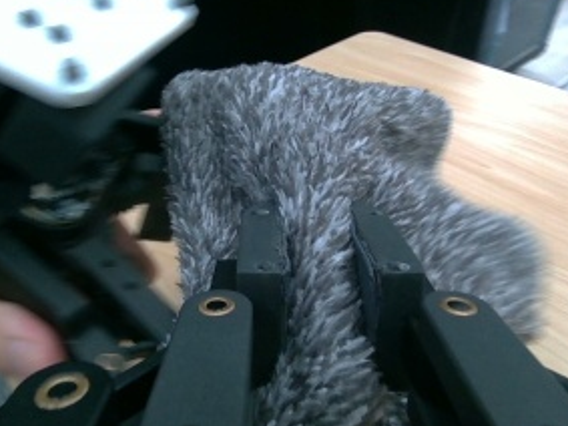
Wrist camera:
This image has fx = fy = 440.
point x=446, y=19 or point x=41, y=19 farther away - Point x=446, y=19
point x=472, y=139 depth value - 44 centimeters
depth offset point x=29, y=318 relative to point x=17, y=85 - 3 centimeters
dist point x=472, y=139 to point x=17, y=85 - 43 centimeters
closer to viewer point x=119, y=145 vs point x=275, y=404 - Point x=275, y=404
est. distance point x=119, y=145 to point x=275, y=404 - 11 centimeters
